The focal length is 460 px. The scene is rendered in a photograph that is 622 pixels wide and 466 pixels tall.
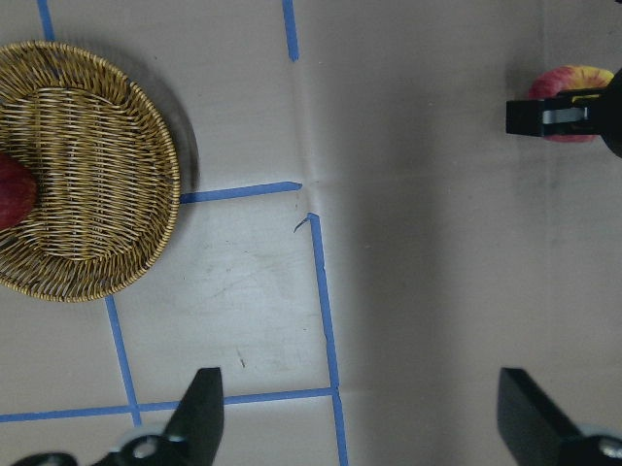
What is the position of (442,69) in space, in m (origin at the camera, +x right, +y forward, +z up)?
(0.118, 0.435, 0.156)

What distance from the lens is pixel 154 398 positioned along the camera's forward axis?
0.530 metres

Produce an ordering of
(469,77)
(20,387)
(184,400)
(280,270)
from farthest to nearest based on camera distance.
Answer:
(20,387), (280,270), (469,77), (184,400)

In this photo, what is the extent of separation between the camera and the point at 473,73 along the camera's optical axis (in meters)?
0.434

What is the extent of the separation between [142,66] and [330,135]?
0.647 ft

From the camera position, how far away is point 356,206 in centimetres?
46.9

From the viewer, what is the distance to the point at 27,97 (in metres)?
0.452

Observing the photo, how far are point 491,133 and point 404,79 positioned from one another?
10.1 cm

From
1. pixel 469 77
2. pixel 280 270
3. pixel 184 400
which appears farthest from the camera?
pixel 280 270

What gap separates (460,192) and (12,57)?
1.473ft

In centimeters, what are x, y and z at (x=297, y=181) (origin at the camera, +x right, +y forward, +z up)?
(-2.2, 46.6, 5.3)

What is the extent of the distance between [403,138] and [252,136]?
15.2 centimetres

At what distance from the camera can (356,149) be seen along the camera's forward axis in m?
0.456

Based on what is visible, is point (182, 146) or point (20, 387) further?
point (20, 387)

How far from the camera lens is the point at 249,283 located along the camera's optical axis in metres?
0.493

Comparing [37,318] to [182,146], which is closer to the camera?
[182,146]

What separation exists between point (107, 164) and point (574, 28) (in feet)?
1.553

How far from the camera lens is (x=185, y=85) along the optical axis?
1.471 feet

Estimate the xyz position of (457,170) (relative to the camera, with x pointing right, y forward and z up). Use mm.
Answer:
(138, 456, 62)

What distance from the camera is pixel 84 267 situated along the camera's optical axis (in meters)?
0.483

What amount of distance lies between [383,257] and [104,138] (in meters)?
0.311

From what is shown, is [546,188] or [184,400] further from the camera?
[546,188]

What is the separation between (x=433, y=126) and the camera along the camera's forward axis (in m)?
0.447
